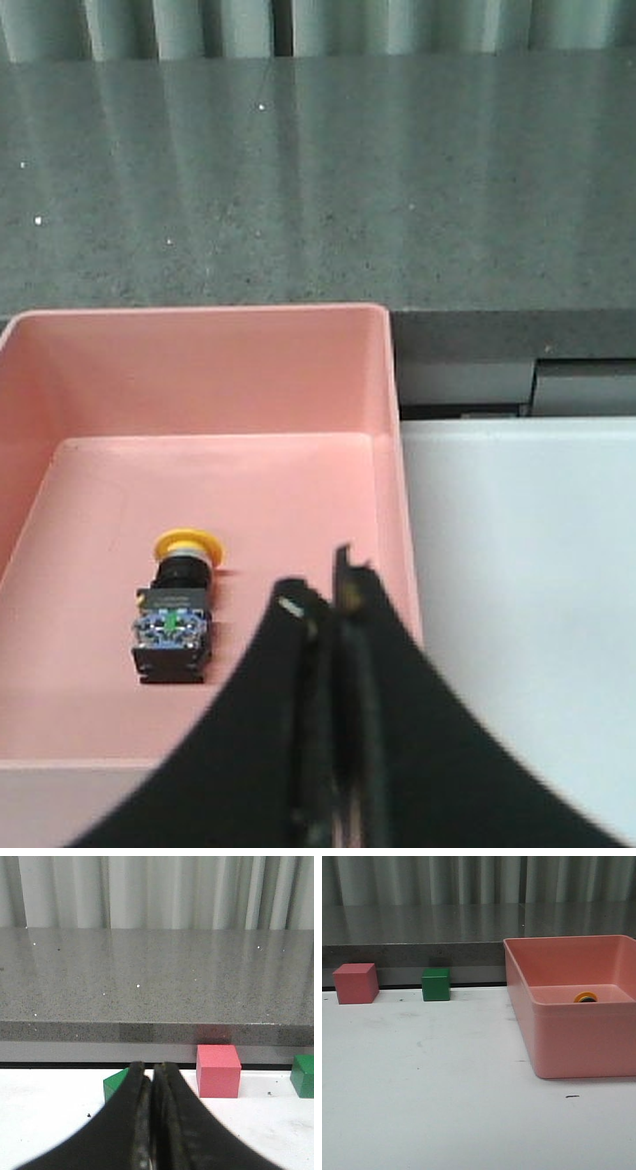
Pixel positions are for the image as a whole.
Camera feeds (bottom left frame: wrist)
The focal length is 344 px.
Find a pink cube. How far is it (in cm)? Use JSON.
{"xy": [218, 1070], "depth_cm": 51.0}
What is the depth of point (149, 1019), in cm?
56.7
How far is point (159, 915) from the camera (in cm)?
115.6
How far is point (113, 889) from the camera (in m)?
1.10
